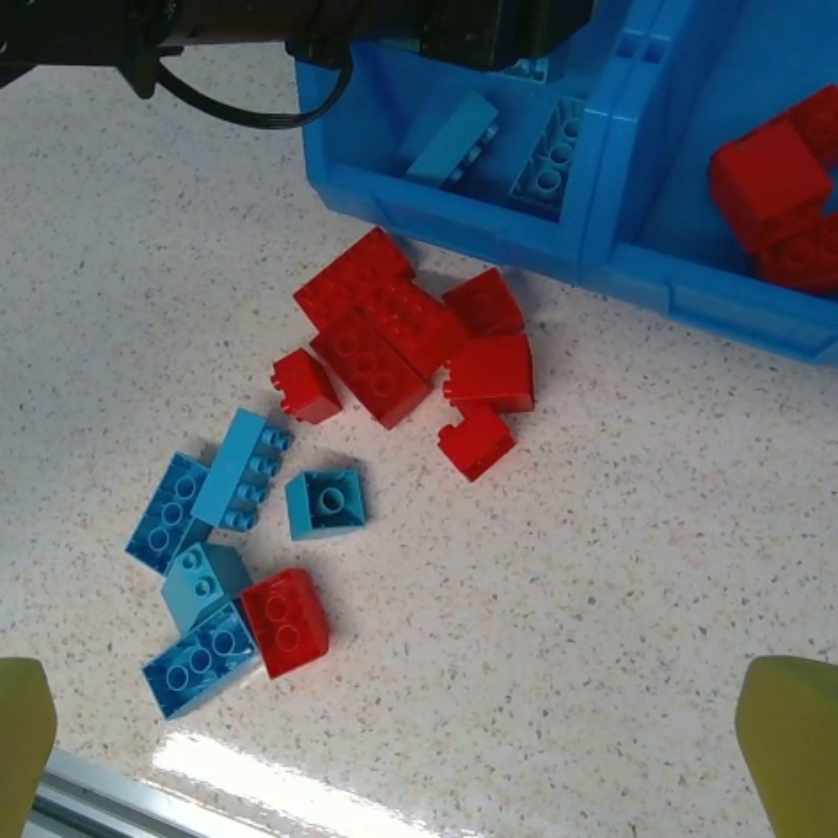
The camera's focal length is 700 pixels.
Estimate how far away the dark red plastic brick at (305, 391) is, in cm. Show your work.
Physical size ≈ 4.0 cm
Opposite edges: (288, 355), (319, 421)
Size in the image = √((319 − 288)² + (421 − 355)²) = 73 px
Distance = focal length × physical size ÷ size in the image = 700 × 4.0 ÷ 73 = 38.4 cm
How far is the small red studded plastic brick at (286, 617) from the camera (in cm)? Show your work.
Physical size ≈ 4.6 cm
Opposite edges: (271, 577), (303, 662)
Size in the image = √((303 − 271)² + (662 − 577)²) = 91 px
Distance = focal length × physical size ÷ size in the image = 700 × 4.6 ÷ 91 = 35.4 cm
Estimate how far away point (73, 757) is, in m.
0.395
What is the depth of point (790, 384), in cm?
33.0
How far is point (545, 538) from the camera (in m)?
0.347
